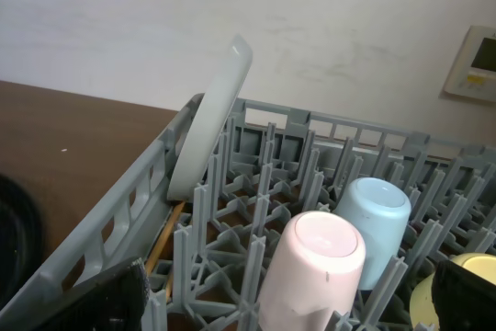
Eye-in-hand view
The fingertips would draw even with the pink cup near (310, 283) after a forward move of 3 inches.
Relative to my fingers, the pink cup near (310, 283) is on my right.
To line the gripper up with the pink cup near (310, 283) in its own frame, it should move 1 inch to the right and 3 inches down.
